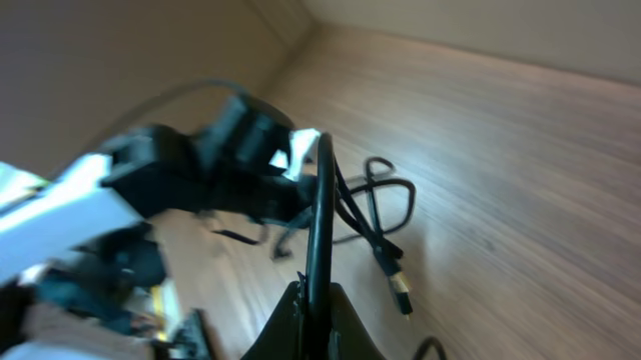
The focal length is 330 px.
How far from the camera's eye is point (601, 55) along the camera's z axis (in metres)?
0.403

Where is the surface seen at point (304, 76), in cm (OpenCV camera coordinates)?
(-3.2, -27.0, 85.1)

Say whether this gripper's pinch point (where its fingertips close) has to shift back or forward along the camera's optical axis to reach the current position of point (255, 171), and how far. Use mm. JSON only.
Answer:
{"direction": "forward", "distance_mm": 234}

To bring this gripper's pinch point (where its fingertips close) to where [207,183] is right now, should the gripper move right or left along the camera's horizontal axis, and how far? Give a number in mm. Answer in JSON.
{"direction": "left", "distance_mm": 103}

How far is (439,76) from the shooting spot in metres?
0.585

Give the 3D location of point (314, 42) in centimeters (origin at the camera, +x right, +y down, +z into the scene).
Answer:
(-0.6, -37.8, 89.5)

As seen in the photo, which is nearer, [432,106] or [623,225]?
[623,225]

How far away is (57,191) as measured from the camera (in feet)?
0.884

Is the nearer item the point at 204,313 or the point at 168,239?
the point at 204,313

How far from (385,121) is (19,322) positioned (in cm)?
58.4

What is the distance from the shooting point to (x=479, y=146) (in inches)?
19.08

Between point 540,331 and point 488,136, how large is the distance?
0.266 meters

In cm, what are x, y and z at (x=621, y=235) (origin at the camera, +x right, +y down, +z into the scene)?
(32.7, 6.1, 34.6)

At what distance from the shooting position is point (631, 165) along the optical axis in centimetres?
36.6

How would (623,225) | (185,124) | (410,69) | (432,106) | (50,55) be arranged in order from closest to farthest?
1. (623,225)
2. (432,106)
3. (410,69)
4. (50,55)
5. (185,124)

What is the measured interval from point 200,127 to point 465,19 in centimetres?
70.4

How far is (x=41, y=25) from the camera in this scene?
2.144 feet

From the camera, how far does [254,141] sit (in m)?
0.312

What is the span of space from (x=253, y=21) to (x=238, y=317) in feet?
2.372

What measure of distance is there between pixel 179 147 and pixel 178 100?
2.069 feet

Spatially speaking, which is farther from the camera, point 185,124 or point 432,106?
point 185,124

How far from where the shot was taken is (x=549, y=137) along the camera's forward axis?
0.431 metres

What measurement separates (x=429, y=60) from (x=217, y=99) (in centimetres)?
56.8

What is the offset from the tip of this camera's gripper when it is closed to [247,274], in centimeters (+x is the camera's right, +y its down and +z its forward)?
(-14.1, 15.9, 56.6)

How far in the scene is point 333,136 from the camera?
68.6cm

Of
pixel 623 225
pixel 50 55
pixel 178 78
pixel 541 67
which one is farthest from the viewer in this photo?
pixel 178 78

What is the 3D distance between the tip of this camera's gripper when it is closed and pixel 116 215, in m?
0.255
